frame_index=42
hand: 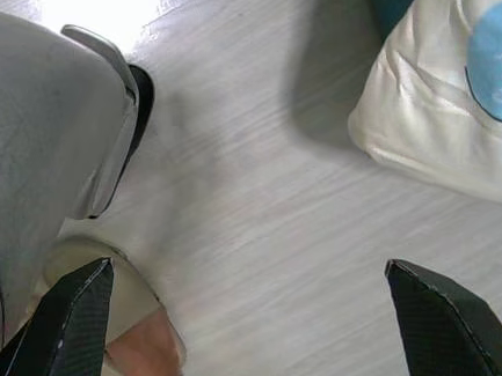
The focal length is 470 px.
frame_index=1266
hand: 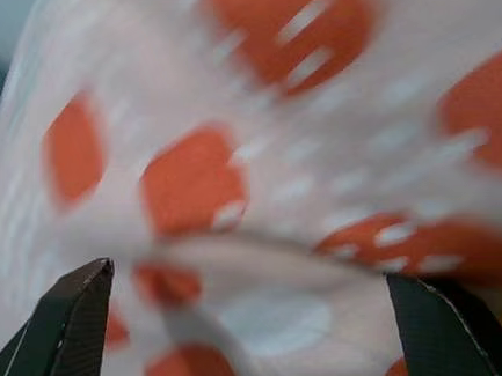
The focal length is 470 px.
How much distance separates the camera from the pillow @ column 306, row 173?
About 0.089 m.

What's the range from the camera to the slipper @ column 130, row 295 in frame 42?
About 0.578 m.

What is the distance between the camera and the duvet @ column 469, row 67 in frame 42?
About 0.272 m.

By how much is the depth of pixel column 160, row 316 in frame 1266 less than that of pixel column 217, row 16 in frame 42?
0.419 m.

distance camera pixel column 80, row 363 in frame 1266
About 0.081 m.

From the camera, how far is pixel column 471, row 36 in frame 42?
About 0.265 m.

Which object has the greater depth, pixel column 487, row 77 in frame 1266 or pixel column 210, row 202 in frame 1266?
Pixel column 210, row 202 in frame 1266.

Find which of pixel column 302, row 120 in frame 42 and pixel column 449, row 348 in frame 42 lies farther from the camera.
Pixel column 302, row 120 in frame 42.

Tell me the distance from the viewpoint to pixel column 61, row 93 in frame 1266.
About 0.121 m.

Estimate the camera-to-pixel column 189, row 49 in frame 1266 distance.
About 0.089 m.

